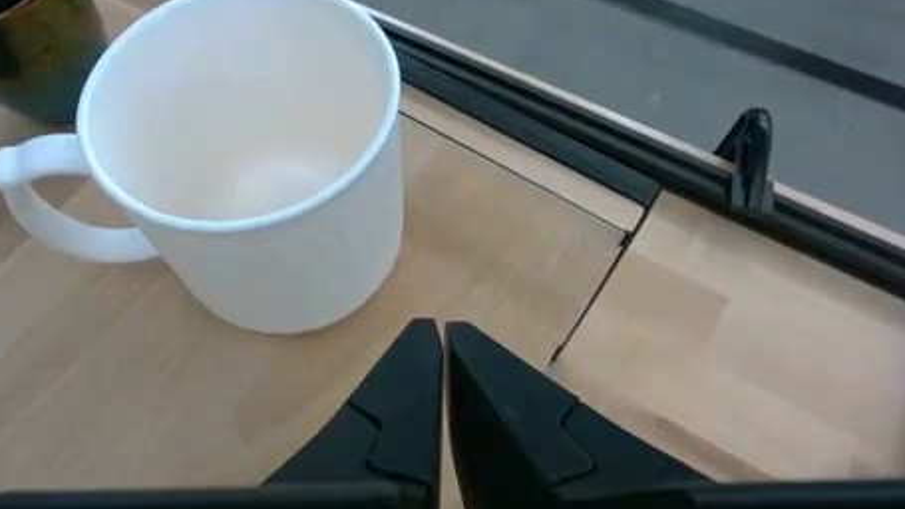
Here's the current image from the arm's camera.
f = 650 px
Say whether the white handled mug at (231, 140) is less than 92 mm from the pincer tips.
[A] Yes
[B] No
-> [B]
